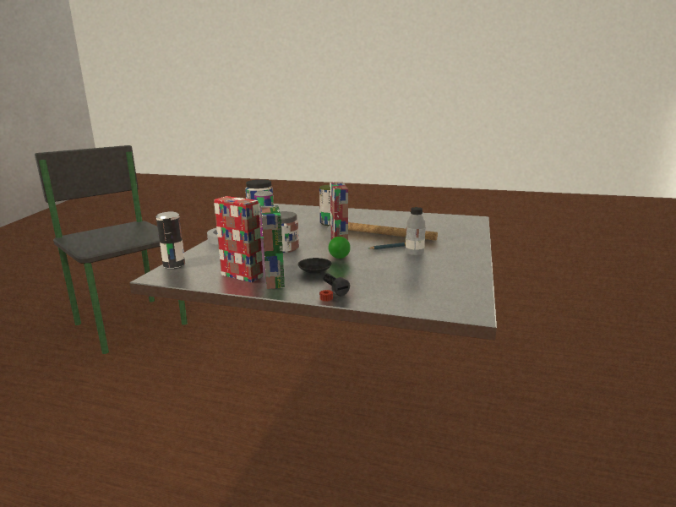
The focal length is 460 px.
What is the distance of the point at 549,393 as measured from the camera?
1763 mm

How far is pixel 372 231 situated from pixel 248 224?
48.9cm

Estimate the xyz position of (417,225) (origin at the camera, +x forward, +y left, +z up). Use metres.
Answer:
(1.190, -0.204, 0.073)

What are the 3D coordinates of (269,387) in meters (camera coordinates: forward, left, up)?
(1.813, 0.271, -0.527)

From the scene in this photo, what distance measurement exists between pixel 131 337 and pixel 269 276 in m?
1.490

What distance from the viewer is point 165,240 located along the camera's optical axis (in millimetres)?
1106

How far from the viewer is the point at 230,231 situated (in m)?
1.037

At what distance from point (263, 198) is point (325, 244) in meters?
0.223

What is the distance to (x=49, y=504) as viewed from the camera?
1307 mm

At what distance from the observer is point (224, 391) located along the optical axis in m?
1.790

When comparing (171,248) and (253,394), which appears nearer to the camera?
(171,248)

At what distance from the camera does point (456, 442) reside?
59.94 inches

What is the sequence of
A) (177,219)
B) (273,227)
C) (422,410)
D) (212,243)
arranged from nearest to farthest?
(273,227) < (177,219) < (212,243) < (422,410)

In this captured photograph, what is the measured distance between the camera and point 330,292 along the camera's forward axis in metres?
0.960

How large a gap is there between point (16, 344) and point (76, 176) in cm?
82.9

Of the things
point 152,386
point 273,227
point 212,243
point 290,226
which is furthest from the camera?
point 152,386

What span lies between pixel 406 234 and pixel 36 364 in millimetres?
1743

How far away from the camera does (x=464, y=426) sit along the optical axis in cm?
159.5

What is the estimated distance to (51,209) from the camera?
2.111 meters

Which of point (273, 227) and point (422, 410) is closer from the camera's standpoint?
point (273, 227)

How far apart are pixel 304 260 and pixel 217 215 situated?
0.237 metres

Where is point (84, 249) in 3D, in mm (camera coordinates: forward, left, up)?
(1991, 1094, 16)

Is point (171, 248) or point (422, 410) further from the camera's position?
point (422, 410)
